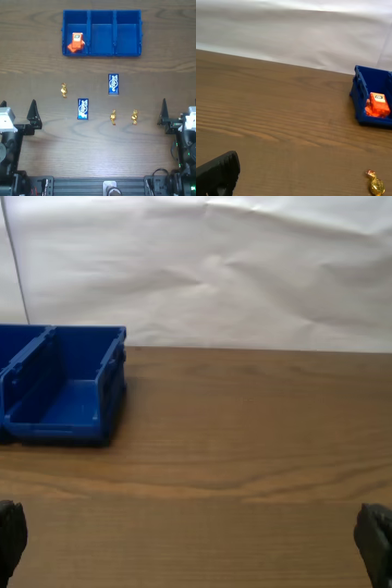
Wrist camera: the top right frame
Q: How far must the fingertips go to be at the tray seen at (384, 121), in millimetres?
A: 312
